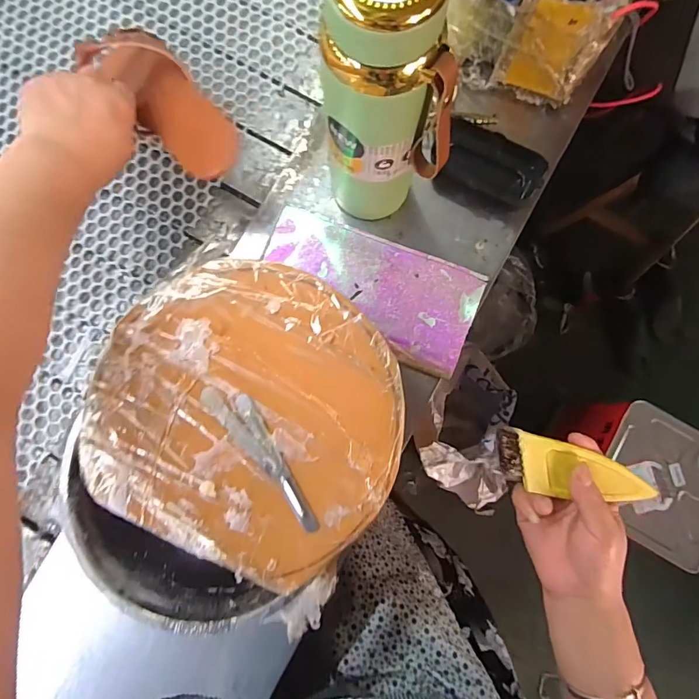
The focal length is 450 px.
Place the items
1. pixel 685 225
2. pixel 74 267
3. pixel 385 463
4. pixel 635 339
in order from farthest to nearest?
pixel 635 339 → pixel 685 225 → pixel 74 267 → pixel 385 463

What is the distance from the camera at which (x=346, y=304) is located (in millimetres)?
362

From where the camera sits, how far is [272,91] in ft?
1.641

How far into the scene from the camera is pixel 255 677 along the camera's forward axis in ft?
1.345

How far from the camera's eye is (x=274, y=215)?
0.456m

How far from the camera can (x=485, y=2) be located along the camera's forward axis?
0.390 m

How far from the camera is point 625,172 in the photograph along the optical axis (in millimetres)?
1007

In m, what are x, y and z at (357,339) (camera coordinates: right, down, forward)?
(0.007, -0.008, 0.357)

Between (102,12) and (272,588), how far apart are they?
0.637 metres

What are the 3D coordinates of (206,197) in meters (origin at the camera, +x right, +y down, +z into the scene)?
(-0.155, -0.165, 0.488)

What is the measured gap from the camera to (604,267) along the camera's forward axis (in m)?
1.139

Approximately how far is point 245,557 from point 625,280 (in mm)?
1172

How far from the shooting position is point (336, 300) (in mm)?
362

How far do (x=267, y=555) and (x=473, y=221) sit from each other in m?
0.366

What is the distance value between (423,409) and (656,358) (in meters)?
0.720

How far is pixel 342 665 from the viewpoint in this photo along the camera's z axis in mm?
491

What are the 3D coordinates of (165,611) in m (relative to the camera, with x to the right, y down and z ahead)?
(-0.143, 0.203, 0.350)

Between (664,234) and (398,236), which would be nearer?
(398,236)

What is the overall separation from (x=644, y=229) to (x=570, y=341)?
0.313 m

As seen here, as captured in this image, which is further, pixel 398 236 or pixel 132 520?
pixel 398 236

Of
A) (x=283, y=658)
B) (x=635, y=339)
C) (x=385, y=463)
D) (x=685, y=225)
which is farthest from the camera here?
(x=635, y=339)

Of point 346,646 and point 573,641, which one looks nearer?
point 573,641

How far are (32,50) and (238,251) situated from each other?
1.137 feet
